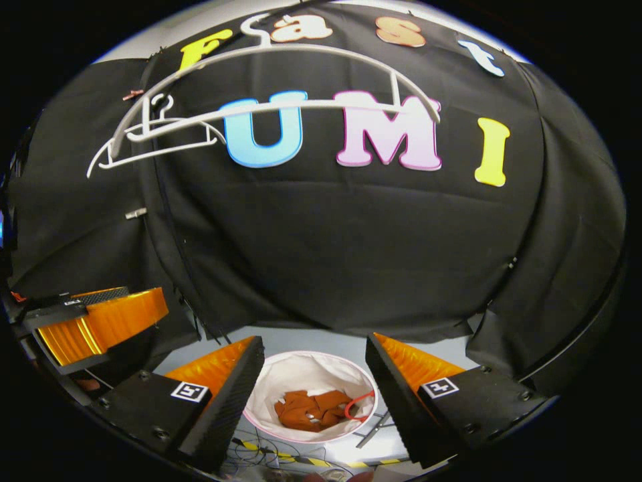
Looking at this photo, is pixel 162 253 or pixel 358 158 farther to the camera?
pixel 162 253

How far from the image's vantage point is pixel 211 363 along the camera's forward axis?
93 millimetres

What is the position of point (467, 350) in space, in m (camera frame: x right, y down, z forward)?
(0.900, 0.735, 0.888)

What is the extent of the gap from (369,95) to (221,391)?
0.787m

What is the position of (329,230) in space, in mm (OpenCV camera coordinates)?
(30, -42, 764)

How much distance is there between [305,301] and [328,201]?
55.2 cm

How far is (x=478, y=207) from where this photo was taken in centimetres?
64.4

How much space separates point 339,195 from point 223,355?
653 millimetres

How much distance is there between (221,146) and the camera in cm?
63.7

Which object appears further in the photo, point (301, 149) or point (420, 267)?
point (420, 267)

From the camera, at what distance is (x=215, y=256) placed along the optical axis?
896 mm

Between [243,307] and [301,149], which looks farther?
[243,307]

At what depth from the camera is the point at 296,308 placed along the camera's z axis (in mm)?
1017

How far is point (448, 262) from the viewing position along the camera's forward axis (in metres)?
0.778

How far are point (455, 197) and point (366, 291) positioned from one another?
57.5cm

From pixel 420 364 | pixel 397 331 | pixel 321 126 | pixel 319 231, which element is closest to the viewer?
pixel 420 364

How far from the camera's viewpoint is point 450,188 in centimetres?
63.1

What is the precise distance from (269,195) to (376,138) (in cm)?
42.5

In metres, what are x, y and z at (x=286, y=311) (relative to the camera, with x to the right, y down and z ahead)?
(-0.190, 0.446, 1.119)

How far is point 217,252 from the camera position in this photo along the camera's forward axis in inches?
35.01

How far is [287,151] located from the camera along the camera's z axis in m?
0.632

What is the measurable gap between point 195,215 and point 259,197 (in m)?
0.320

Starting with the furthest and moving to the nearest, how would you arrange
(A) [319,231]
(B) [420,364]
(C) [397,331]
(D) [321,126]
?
(C) [397,331], (A) [319,231], (D) [321,126], (B) [420,364]
